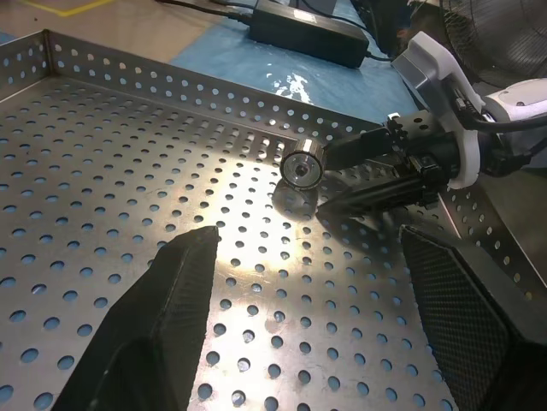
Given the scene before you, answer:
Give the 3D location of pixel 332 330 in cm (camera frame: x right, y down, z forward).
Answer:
(3.3, 7.1, 19.1)

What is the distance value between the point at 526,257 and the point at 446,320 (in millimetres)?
216

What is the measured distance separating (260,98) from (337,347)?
227 mm

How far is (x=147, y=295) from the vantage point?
6.6cm

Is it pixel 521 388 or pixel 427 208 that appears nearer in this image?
pixel 521 388

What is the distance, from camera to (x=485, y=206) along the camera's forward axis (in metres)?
0.28

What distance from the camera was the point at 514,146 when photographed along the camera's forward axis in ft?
0.78

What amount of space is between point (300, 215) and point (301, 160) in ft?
0.14

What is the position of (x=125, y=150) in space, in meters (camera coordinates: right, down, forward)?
(-0.111, -0.041, 0.248)

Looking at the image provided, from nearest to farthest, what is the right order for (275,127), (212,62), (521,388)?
(521,388) < (275,127) < (212,62)

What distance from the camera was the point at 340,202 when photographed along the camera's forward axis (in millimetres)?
258

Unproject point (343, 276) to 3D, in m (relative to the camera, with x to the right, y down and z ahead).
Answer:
(0.044, 0.046, 0.219)

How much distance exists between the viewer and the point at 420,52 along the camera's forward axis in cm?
22.0

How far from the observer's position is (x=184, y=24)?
1.794 ft

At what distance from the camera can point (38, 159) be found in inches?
8.61

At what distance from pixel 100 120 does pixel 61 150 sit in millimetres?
49

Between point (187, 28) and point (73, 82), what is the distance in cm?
28.6

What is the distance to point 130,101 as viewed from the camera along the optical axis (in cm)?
30.5

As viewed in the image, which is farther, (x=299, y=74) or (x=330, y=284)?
(x=299, y=74)

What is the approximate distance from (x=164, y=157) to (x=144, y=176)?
0.03 metres

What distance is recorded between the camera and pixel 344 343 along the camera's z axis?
7.26 inches

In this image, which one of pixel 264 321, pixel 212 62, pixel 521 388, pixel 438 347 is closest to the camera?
pixel 521 388
